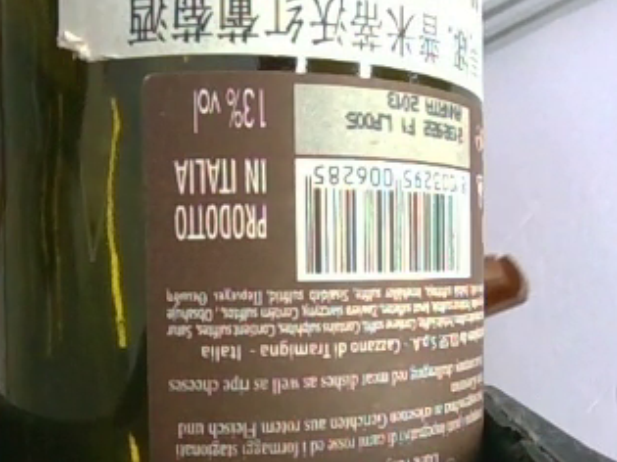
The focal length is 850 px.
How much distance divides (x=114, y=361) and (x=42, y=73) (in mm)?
35

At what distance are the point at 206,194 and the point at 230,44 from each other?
0.054 ft

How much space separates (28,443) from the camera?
3.93 inches

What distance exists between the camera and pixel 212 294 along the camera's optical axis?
0.300ft

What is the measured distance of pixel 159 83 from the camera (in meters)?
0.094

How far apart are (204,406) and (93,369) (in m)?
0.014

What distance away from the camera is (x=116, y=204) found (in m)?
0.094

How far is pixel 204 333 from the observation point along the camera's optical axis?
0.091 metres

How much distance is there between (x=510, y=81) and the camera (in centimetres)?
76.0

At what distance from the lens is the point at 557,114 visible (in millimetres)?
725

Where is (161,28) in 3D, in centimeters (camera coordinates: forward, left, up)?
(9.5, 1.6, 2.2)

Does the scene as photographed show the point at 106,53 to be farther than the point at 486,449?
No

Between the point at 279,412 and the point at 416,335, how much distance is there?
20mm

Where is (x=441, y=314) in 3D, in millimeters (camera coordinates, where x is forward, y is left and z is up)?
(105, -16, -10)

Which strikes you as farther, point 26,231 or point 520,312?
point 520,312

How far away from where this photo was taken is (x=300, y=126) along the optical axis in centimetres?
9.5

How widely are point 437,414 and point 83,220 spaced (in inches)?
1.90

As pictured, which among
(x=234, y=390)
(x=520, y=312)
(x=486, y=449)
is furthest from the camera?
(x=520, y=312)

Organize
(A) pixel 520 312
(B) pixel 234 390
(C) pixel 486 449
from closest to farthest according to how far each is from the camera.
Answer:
(B) pixel 234 390 → (C) pixel 486 449 → (A) pixel 520 312

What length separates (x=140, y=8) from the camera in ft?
0.313

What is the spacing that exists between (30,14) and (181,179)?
30 millimetres

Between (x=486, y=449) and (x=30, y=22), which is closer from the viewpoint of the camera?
(x=30, y=22)

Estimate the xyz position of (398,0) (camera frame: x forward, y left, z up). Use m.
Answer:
(0.102, -0.010, 0.027)
